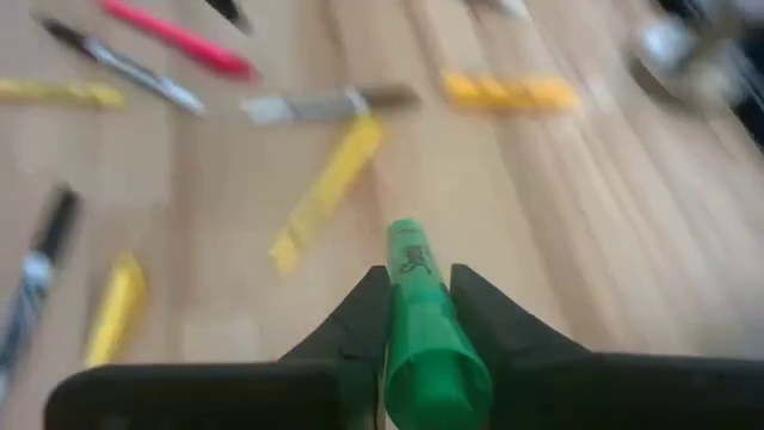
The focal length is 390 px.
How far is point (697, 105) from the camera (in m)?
0.38
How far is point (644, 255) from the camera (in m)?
0.30
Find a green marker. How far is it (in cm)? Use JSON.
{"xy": [438, 392], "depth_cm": 6.3}
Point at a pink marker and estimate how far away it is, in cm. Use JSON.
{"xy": [216, 57], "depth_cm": 29.9}
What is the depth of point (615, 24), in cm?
41.8
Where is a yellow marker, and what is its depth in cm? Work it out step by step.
Pixel: (322, 198)
Edges: (313, 185), (339, 203)
Apparent size = √((339 − 313)² + (203 − 185)²) = 32 px
Real size ≈ 2.3 cm
Depth = focal length × real size ÷ apparent size = 390 × 2.3 ÷ 32 = 28.0 cm
